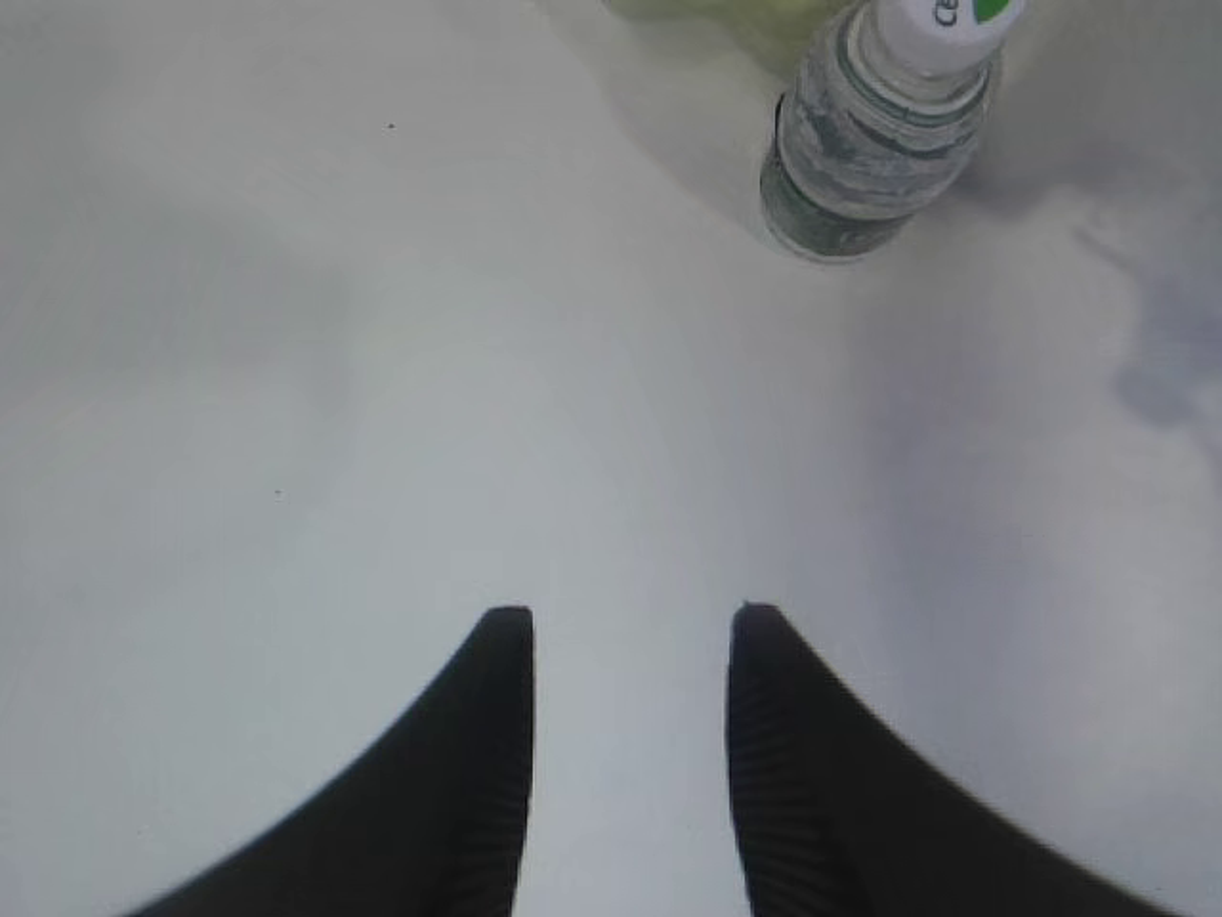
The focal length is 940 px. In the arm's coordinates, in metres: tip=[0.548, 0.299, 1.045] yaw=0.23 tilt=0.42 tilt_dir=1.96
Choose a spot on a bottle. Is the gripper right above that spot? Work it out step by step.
Bottle: at (884, 109)
Going straight down, the gripper lands at: (665, 543)
Error right in the picture ≈ 0.058 m
Error up in the picture ≈ 0.126 m
Picture right, in the arm's axes = (cos(yaw), sin(yaw)) = (cos(0.23), sin(0.23)) = (0.974, 0.228)
Picture up, in the arm's axes = (-sin(yaw), cos(yaw)) = (-0.228, 0.974)
Move = error right × picture right + error up × picture up = 0.058 × (0.974, 0.228) + 0.126 × (-0.228, 0.974) = (0.028, 0.136) m
Goal = tip + move = (0.548, 0.299) + (0.028, 0.136) = (0.576, 0.435) m
Length of the move = √(0.028² + 0.136²) = 0.139 m
Lined up (within 0.02 m)? 0.139 ≥ 0.02, so no
